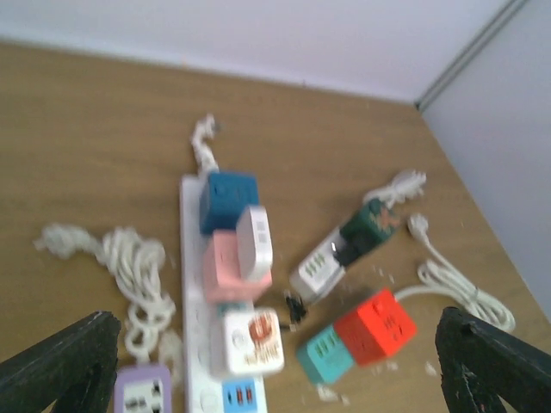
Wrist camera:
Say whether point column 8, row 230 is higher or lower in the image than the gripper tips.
higher

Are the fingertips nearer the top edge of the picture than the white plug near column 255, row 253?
no

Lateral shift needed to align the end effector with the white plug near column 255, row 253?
left 0.7 inches

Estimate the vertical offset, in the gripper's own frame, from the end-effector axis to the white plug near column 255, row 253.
down 3.6 inches

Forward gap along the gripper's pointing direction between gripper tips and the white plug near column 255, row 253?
7.1 inches

